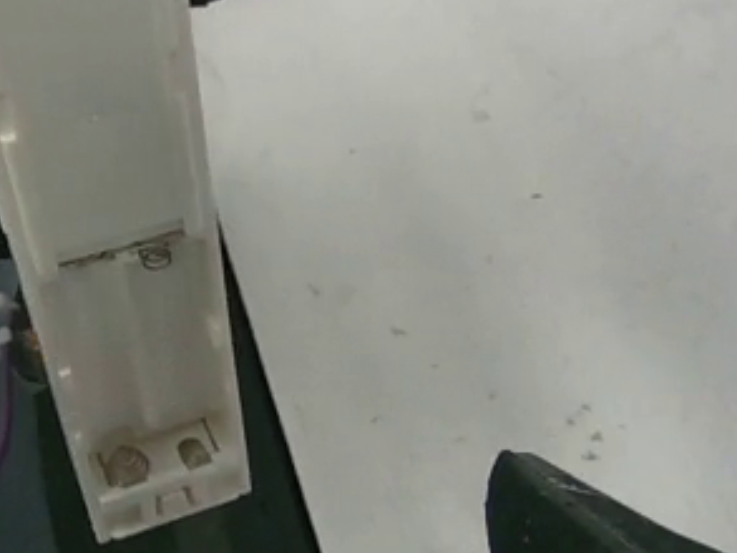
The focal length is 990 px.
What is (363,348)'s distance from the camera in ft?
1.429

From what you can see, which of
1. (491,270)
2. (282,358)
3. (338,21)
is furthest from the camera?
(338,21)

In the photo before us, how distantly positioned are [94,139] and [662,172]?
0.313 metres

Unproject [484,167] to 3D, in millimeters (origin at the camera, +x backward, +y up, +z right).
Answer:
(-445, 47, 49)

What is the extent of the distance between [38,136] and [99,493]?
0.068 meters

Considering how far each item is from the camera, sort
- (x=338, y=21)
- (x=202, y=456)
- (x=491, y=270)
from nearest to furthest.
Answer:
(x=202, y=456) < (x=491, y=270) < (x=338, y=21)

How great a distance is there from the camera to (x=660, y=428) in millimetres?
360

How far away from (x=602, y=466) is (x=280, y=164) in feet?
0.754

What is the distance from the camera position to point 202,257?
0.477 feet

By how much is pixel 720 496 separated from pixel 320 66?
0.965ft

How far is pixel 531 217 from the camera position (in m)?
0.422

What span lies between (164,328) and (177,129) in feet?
0.111

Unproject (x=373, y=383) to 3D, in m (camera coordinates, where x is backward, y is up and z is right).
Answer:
(-0.425, -0.046, 0.001)

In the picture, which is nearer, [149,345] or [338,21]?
[149,345]

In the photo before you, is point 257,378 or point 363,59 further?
point 363,59

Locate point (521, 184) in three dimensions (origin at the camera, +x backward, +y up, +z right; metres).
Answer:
(-0.432, 0.038, 0.063)

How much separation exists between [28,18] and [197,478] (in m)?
0.083

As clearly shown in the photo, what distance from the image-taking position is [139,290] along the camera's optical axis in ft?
0.475

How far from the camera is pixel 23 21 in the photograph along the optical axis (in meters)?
0.117

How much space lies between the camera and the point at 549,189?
42.4cm

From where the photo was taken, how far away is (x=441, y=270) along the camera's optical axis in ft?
1.422

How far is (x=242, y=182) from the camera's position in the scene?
1.691 feet

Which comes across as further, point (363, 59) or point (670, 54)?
point (363, 59)
